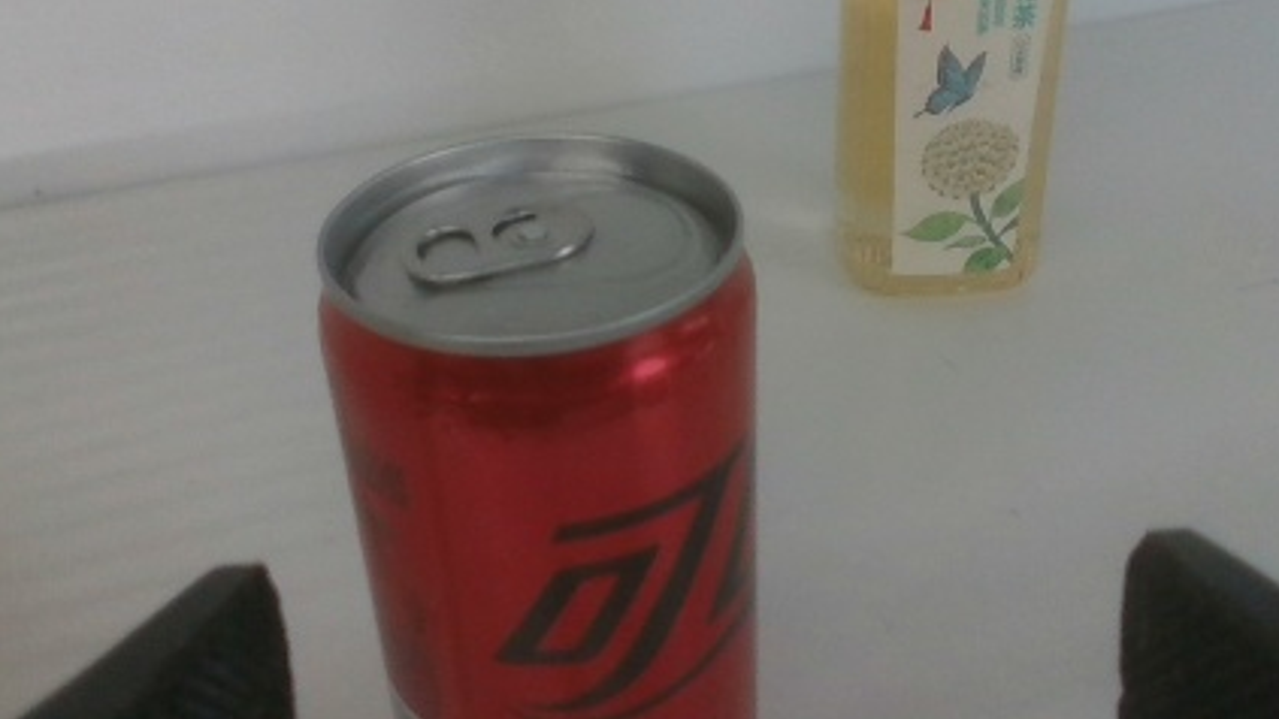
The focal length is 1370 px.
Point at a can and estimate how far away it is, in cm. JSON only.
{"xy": [551, 515], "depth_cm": 16.5}
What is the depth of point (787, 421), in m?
0.379
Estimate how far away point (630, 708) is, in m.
0.186
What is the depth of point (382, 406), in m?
0.162
